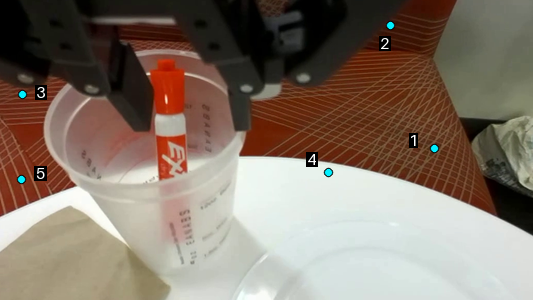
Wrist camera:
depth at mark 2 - 814 mm.
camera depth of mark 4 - 296 mm.
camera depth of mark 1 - 661 mm.
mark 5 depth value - 616 mm.
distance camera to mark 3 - 748 mm.
